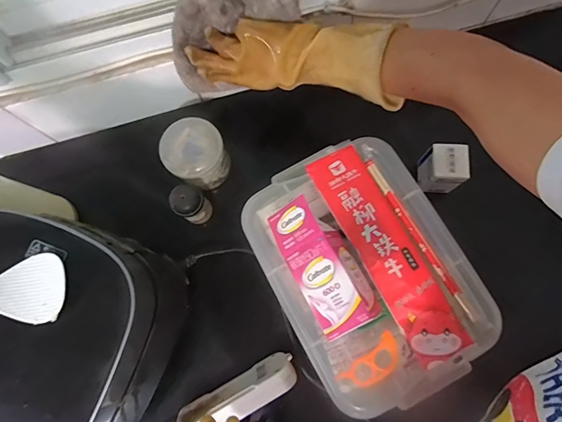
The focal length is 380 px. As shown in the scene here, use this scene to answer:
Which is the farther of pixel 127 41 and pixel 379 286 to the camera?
pixel 127 41

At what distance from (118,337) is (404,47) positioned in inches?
15.50

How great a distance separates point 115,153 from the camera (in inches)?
32.93

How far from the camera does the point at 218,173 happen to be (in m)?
0.58

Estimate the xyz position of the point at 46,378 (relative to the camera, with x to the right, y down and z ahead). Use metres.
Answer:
(-0.227, 0.163, 0.376)

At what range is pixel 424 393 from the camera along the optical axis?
0.37m

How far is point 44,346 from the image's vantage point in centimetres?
37.9

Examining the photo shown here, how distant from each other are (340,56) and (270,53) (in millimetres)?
107

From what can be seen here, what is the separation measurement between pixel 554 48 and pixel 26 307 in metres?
0.89

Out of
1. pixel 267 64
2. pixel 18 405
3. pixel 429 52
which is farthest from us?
pixel 267 64

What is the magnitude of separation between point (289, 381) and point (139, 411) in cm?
23.4

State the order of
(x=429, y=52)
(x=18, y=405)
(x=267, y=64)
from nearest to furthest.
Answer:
(x=429, y=52), (x=18, y=405), (x=267, y=64)

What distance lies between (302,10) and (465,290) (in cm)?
42.9

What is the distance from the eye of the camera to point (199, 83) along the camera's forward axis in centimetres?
56.4

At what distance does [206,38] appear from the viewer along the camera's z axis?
1.689 feet

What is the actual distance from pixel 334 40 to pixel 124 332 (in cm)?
38.1

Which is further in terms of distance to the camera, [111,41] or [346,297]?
[111,41]

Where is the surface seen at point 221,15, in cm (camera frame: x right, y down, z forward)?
(-7.6, -25.3, 49.1)

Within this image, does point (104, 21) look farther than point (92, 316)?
Yes

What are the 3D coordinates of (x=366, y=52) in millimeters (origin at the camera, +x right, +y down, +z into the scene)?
(90, -167, 394)

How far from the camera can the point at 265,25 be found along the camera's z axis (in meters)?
0.47

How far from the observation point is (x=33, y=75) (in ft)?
1.72

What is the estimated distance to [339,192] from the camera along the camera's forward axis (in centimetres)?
40.4
